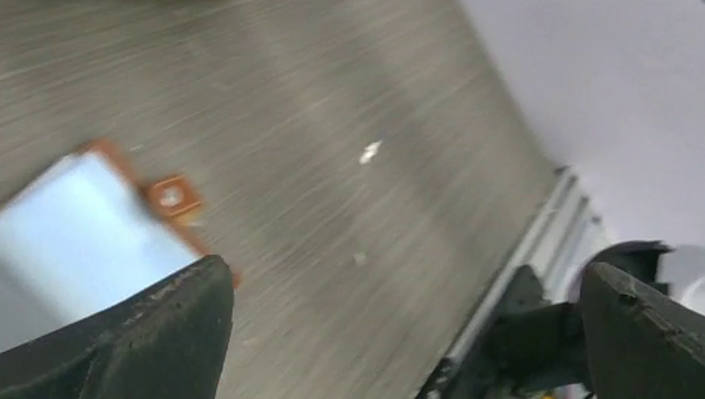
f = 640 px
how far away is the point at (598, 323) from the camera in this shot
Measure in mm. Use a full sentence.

Relative to the camera, the point at (598, 323) sits at a depth of 129 millimetres.

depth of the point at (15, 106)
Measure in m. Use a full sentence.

The distance from the camera to the point at (15, 106) is 0.311 metres.

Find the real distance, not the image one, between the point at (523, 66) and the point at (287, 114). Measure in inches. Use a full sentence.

distance from the point at (523, 66) to the point at (287, 114) is roughly 14.7 inches

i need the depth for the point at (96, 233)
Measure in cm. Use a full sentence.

Measured from the camera, the point at (96, 233) is 30.5 centimetres away.

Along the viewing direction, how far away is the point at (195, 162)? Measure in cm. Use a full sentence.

The range from the camera to the point at (195, 162) is 37.1 centimetres.

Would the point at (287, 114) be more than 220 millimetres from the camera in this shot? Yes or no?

yes

